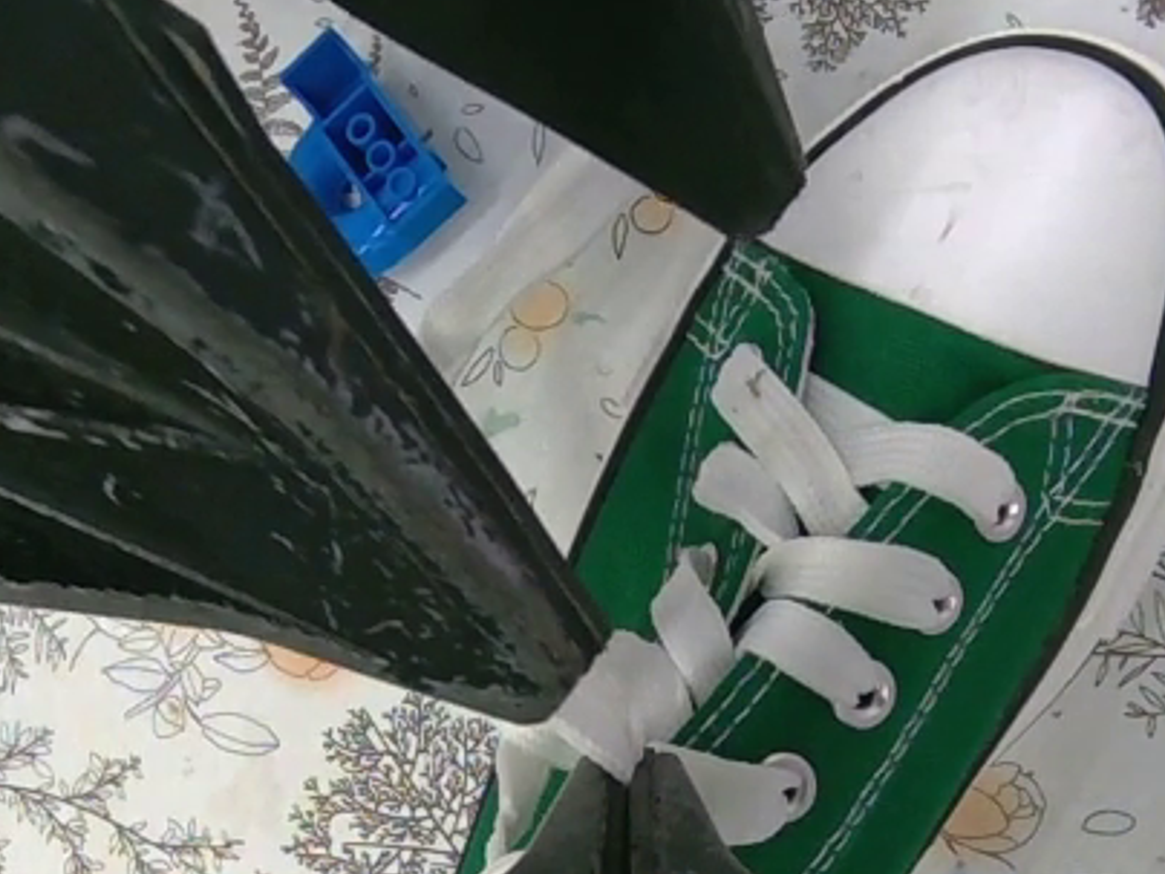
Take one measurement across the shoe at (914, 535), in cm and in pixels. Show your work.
Physical size ≈ 8.8 cm
Edge pixels: (636, 407), (1112, 627)
Size in pixels = √((1112 - 636)² + (627 - 407)²) = 524 px
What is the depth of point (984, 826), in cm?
22.3
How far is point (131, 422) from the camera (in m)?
0.09
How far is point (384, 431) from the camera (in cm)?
8.8
